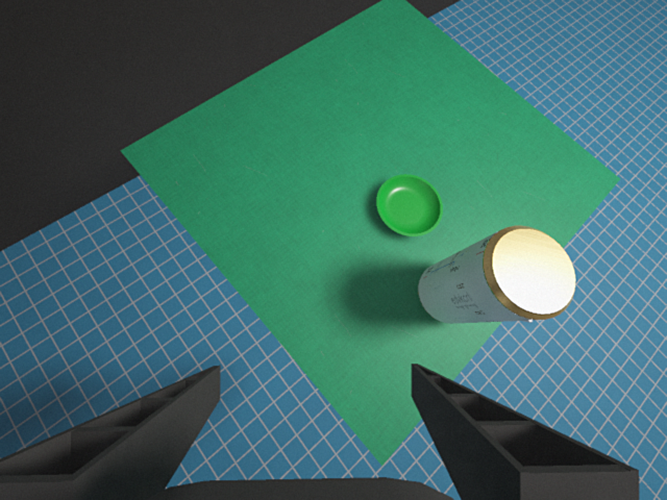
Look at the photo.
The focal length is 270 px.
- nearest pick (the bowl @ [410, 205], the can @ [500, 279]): The can
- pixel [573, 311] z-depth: 12.1 inches
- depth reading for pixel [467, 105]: 14.9 inches
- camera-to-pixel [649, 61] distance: 17.3 inches
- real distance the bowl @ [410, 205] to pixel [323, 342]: 7.2 inches
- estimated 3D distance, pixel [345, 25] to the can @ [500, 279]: 16.6 inches
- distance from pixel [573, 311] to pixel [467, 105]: 11.5 inches
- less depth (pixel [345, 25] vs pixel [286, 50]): Pixel [345, 25]
